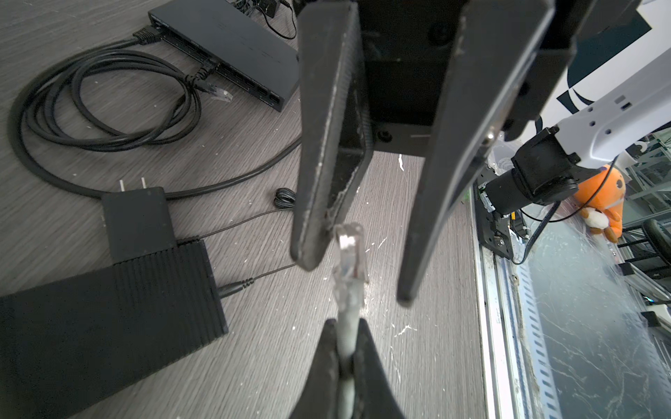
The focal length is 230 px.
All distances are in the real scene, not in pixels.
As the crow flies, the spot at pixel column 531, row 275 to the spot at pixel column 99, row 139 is 59.1 cm.
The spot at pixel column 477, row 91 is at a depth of 6.0 cm.
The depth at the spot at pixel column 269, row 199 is 24.7 cm.
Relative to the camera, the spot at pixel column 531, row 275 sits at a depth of 40.9 cm.
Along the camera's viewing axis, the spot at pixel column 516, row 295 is 36.6 cm out.
